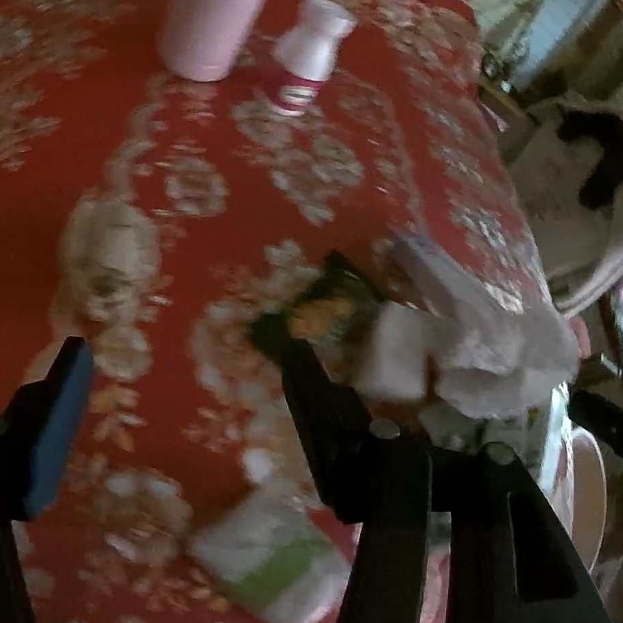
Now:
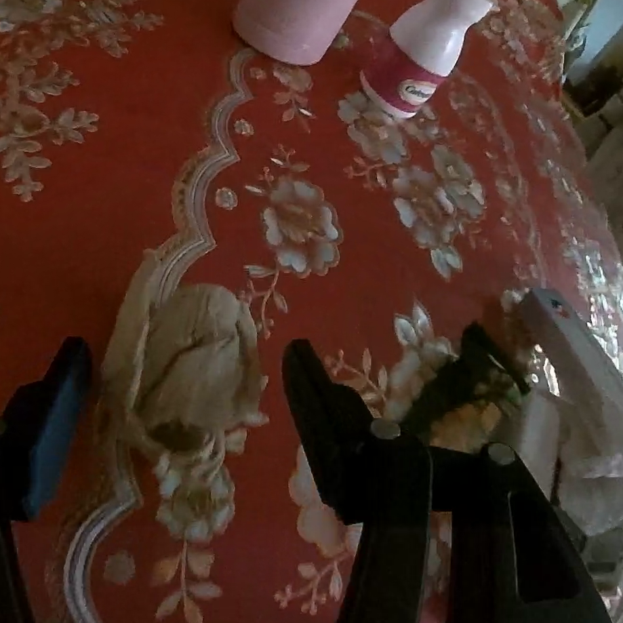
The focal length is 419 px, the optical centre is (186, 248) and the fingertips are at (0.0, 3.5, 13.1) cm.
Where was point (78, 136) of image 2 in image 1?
[46, 132]
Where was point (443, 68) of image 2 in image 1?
[317, 76]
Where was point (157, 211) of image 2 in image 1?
[96, 176]
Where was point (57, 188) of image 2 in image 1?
[32, 163]
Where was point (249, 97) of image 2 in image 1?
[164, 106]
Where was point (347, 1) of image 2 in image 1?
[236, 33]
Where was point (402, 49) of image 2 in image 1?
[281, 63]
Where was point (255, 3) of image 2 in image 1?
[170, 37]
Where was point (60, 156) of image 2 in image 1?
[35, 145]
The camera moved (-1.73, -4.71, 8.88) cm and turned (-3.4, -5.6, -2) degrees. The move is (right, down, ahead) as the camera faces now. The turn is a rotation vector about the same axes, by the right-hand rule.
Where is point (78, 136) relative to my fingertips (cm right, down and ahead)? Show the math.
Same point in image 1: (46, 132)
Lens distortion: too large to triangulate
Depth ≈ 18.0 cm
Right of the camera ≈ -4.9 cm
Down from the camera ≈ -5.1 cm
From the fingertips = (right, down, depth) - fingertips = (-4.9, -5.1, 18.0) - (0.0, 3.5, 13.1) = (-4.9, -8.6, 4.9) cm
Would closing now pinch that exact spot? no
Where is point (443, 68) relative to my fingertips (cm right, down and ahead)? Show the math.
Same point in image 1: (317, 76)
Lens distortion: too large to triangulate
Depth ≈ 20.9 cm
Right of the camera ≈ 16.1 cm
Down from the camera ≈ -11.3 cm
From the fingertips = (right, down, depth) - fingertips = (16.1, -11.3, 20.9) - (0.0, 3.5, 13.1) = (16.1, -14.8, 7.8) cm
Would closing now pinch that exact spot? no
